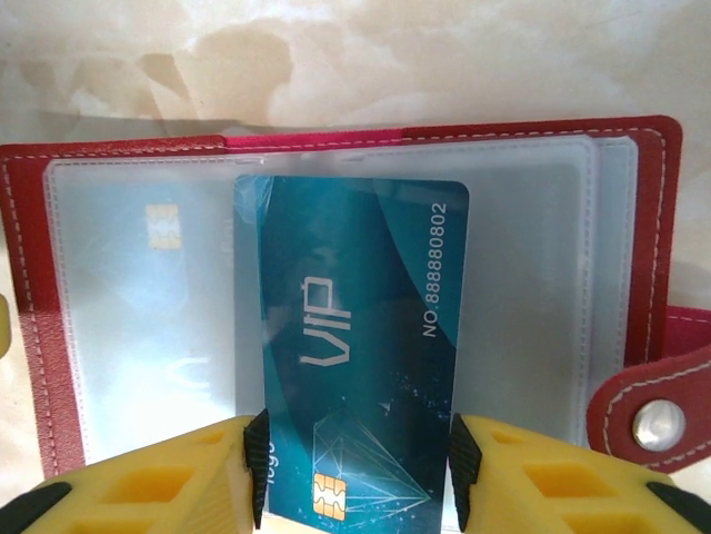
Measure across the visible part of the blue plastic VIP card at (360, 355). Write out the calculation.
True span ~ 4.5 cm
Edges: (264, 353), (455, 358)
Span in the image = sqrt((455 - 264)**2 + (358 - 353)**2) = 191 px
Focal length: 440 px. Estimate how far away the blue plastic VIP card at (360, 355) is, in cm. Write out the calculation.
Depth = focal length * true span / span in the image = 440 * 4.5 / 191 = 10.4 cm
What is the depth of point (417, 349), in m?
0.092
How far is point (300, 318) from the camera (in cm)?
10.0
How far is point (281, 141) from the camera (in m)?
0.106
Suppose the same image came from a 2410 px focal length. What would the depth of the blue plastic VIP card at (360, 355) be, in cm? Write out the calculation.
Depth = focal length * true span / span in the image = 2410 * 4.5 / 191 = 56.8 cm
